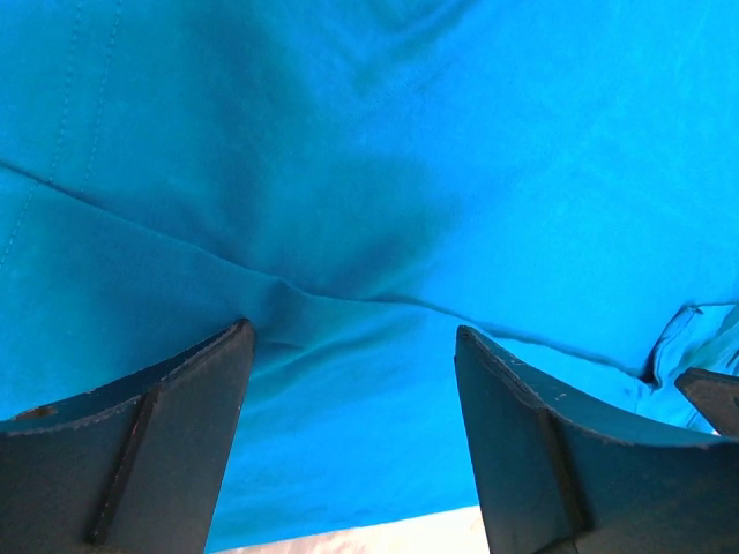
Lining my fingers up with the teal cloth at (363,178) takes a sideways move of 4 millimetres right.
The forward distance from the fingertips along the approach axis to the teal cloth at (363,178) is 37 millimetres.
